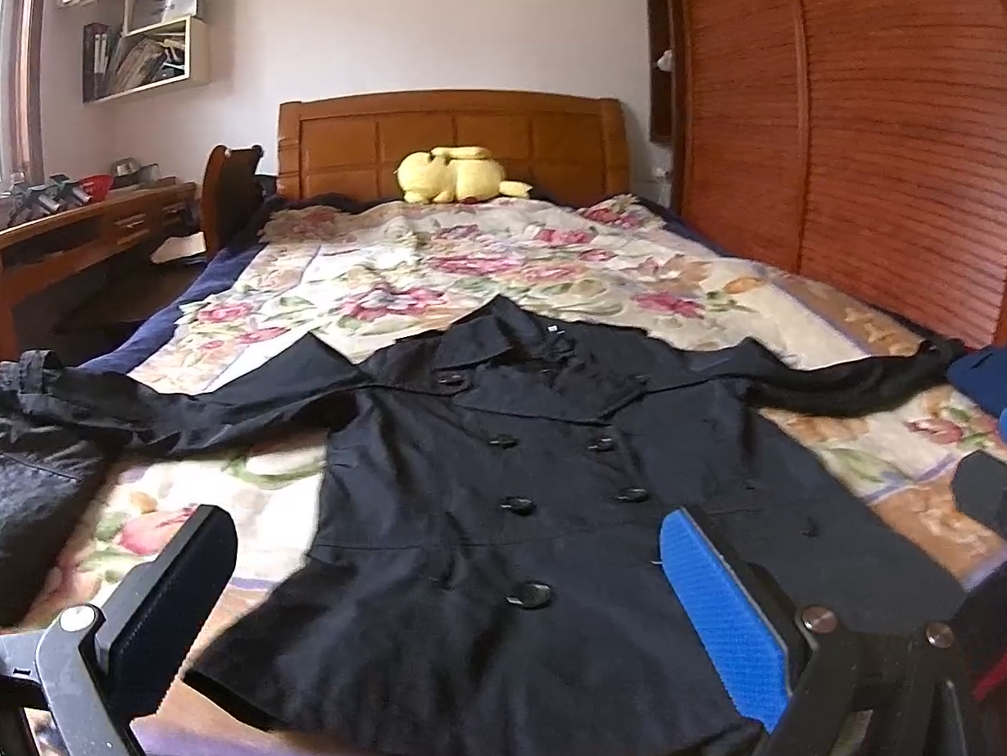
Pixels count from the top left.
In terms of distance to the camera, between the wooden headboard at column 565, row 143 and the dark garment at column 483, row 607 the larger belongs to the wooden headboard.
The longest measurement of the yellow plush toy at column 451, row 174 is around thirty-seven centimetres.
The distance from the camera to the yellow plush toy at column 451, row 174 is one hundred sixty-three centimetres.
